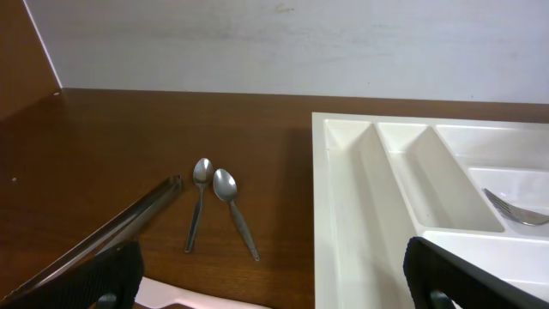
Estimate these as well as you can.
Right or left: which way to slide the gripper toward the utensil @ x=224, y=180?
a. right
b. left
b

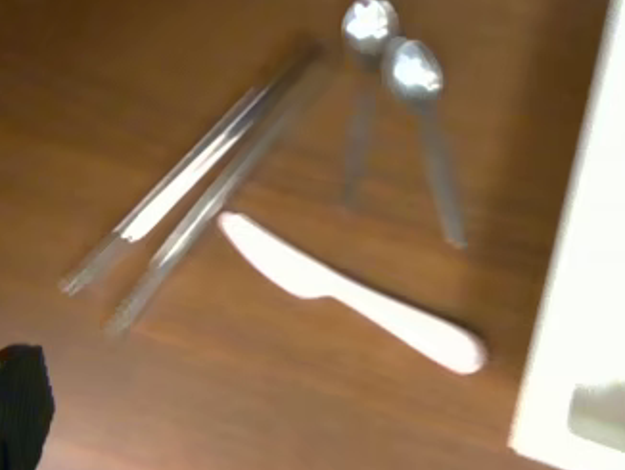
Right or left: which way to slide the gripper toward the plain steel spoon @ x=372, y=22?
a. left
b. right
b

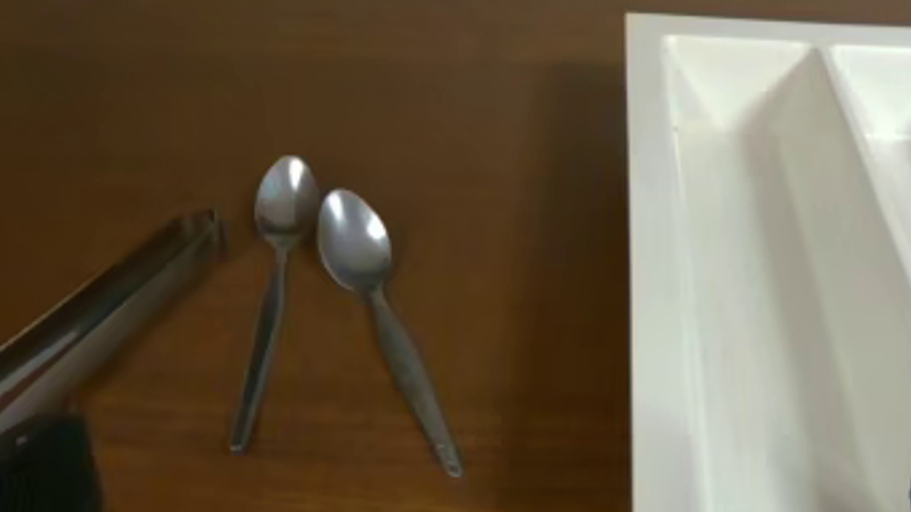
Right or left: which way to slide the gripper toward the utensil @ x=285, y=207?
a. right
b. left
b

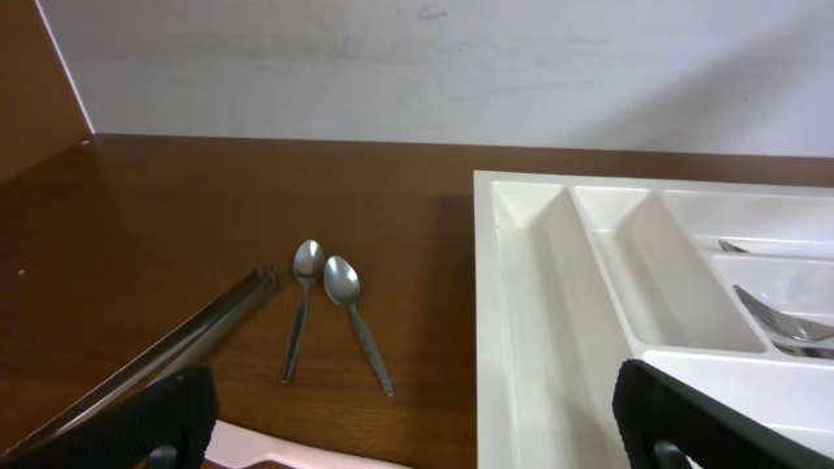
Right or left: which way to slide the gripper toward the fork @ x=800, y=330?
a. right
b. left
a

